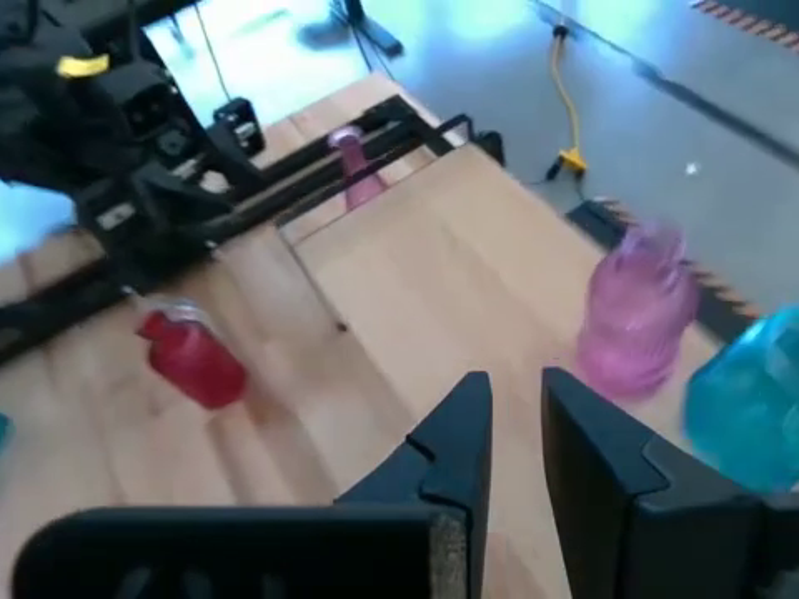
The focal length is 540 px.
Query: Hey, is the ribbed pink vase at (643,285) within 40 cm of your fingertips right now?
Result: Yep
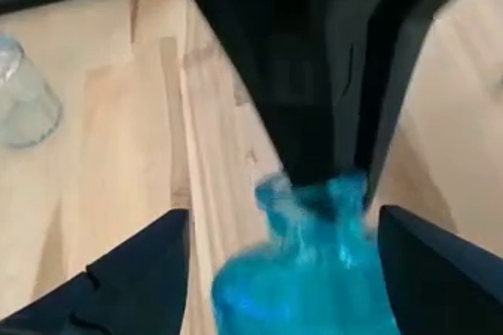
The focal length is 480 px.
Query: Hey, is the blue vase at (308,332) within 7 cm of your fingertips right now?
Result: Yep
